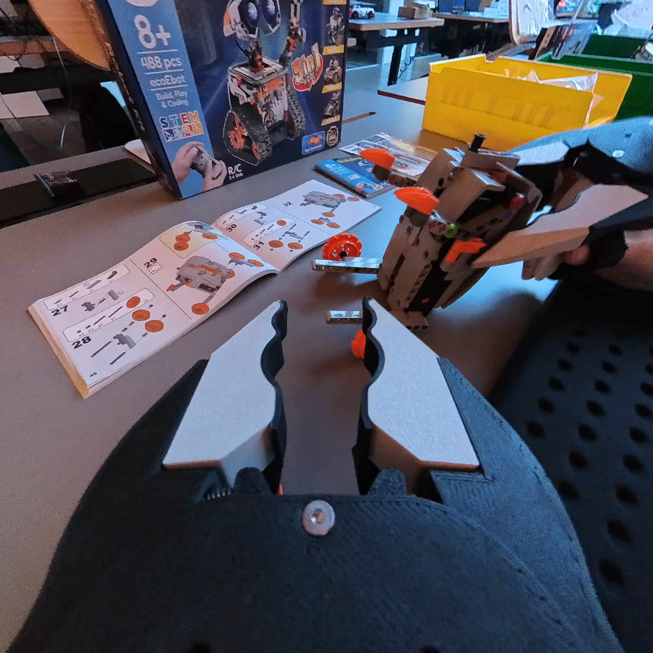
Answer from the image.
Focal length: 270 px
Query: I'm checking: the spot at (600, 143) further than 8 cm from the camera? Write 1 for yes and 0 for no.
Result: 1
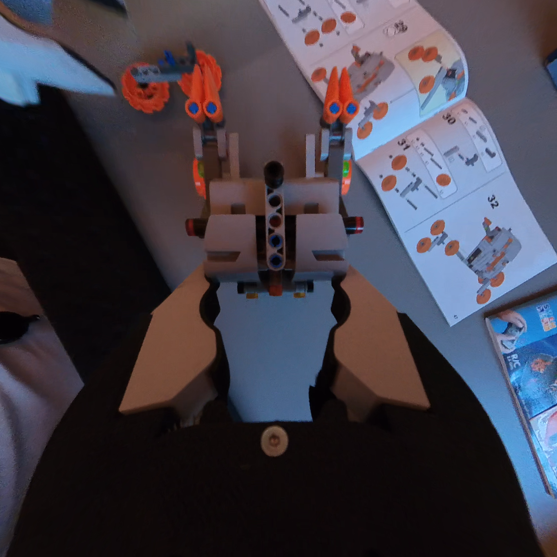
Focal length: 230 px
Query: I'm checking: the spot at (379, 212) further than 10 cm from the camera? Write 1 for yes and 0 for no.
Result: 1
